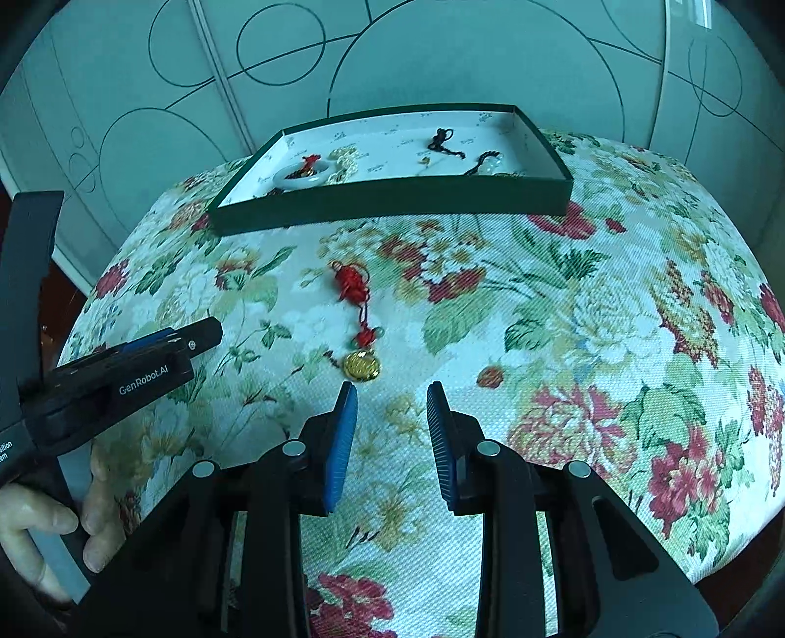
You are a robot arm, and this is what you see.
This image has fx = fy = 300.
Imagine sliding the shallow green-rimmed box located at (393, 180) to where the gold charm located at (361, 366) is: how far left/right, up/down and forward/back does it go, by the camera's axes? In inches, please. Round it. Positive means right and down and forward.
(-1, 5, -2)
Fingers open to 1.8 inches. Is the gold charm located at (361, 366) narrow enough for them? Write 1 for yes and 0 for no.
1
